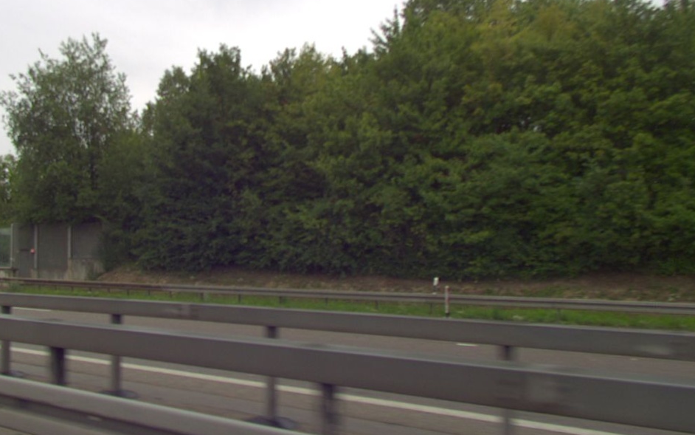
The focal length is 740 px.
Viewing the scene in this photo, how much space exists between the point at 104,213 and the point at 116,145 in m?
3.81

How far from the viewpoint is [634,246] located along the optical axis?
28.3m

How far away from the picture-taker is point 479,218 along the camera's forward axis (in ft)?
101

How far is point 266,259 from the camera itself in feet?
112

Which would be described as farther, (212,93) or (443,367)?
(212,93)

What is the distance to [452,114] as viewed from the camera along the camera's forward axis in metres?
33.1

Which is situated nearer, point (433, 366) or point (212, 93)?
point (433, 366)

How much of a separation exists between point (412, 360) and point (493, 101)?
22.0 m

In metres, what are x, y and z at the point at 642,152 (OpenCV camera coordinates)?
(10.15, -2.22, 28.89)

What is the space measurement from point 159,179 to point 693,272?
2252 centimetres

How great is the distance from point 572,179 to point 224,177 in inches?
593

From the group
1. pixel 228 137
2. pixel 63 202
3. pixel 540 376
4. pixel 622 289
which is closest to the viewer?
pixel 540 376

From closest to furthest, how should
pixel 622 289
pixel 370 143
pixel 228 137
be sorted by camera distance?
1. pixel 622 289
2. pixel 370 143
3. pixel 228 137

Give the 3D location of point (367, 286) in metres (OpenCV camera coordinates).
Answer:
(0.74, 2.85, 31.81)

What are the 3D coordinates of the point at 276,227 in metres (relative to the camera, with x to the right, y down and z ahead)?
(-3.34, 0.47, 34.17)

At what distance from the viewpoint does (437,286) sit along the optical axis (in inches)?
1042

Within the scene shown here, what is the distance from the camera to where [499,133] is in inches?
1330

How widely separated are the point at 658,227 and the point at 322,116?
13.4 meters

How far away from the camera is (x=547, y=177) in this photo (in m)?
29.6

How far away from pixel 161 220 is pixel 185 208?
2103 millimetres

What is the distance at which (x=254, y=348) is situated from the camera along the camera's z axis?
13.0 meters

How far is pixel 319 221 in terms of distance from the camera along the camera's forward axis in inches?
1316

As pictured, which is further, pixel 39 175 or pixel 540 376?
pixel 39 175
